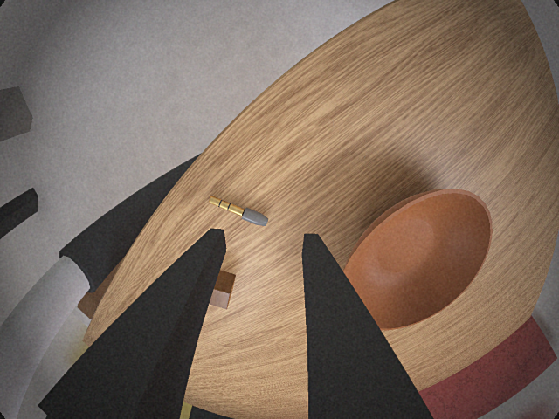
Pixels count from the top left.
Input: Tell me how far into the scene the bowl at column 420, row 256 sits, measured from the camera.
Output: 0.184m
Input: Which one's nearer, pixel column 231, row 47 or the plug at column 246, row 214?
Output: The plug at column 246, row 214
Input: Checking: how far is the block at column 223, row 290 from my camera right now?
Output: 0.186m
